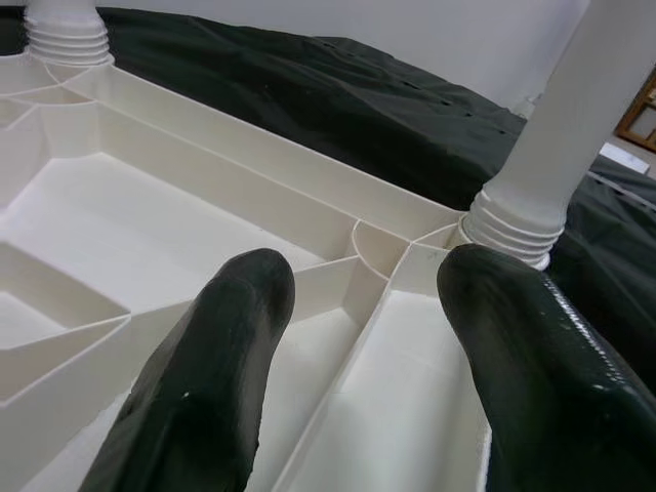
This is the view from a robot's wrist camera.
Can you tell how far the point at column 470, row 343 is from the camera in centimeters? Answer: From the lens, the point at column 470, row 343 is about 8.5 cm away.
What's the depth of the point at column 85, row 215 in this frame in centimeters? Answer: The picture puts the point at column 85, row 215 at a depth of 21.6 cm.
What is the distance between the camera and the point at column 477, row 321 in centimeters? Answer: The camera sees the point at column 477, row 321 at a depth of 8.1 cm.
